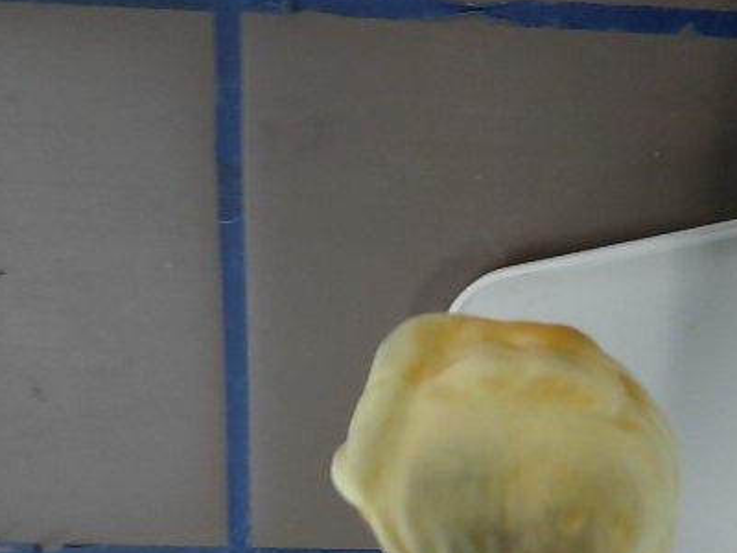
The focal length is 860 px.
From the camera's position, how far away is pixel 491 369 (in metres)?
0.15

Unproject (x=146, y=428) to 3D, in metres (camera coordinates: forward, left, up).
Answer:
(0.374, 0.095, -0.065)

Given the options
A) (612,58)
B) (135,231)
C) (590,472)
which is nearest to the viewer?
(590,472)

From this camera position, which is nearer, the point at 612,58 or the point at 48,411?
the point at 612,58

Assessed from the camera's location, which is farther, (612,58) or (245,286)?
(245,286)

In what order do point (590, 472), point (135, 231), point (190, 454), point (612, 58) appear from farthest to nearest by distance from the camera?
point (190, 454) → point (135, 231) → point (612, 58) → point (590, 472)

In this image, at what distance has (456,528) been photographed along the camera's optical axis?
0.14 metres

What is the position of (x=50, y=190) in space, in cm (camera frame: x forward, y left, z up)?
(34.9, 12.4, 3.3)

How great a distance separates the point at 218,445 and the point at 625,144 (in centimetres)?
21.2

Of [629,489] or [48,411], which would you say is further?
[48,411]

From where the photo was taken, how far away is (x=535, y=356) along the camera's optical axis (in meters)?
0.15

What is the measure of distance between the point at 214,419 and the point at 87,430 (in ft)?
0.18

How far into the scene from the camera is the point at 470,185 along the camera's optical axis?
343mm

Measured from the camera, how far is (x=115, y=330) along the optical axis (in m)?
0.36

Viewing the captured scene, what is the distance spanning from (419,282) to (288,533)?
130 millimetres

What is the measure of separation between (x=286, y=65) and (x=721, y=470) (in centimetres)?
25.3

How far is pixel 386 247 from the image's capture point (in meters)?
0.35

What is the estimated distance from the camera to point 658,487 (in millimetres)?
146

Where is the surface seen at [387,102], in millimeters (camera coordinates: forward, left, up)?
(335, -8, 67)

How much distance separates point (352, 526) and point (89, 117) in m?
0.20

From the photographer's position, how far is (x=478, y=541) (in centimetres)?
14.1

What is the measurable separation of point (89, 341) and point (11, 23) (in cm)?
12.6

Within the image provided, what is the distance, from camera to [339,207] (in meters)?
0.35
